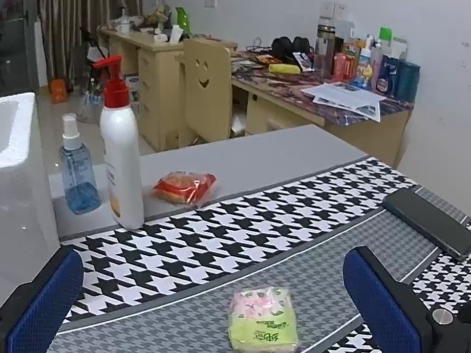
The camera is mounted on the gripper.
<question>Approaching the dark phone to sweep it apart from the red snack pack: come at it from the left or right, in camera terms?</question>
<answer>left</answer>
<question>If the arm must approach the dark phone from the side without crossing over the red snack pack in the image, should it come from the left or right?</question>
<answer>right</answer>
